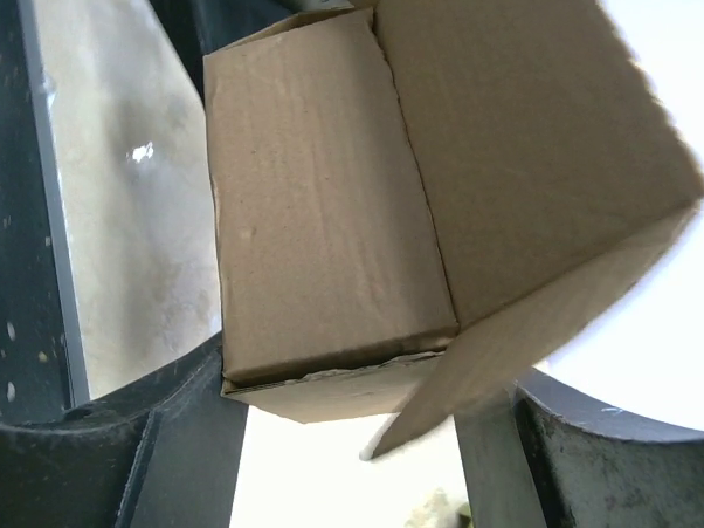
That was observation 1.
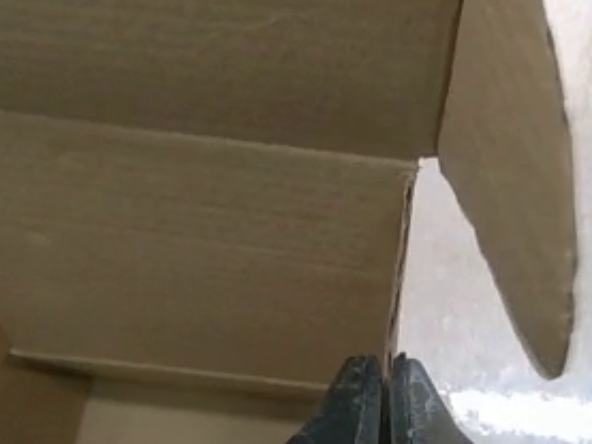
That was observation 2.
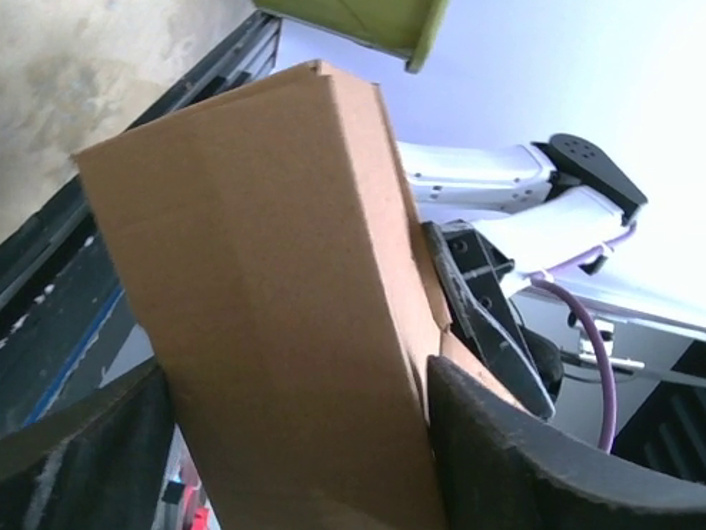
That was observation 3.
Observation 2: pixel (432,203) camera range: 29.7 cm
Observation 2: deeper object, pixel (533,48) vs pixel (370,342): pixel (370,342)
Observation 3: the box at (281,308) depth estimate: 11.3 cm
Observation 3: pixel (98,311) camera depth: 32.4 cm
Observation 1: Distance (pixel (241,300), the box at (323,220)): 2.8 cm
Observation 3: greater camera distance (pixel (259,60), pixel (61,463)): pixel (259,60)
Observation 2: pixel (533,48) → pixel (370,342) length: 10.2 cm
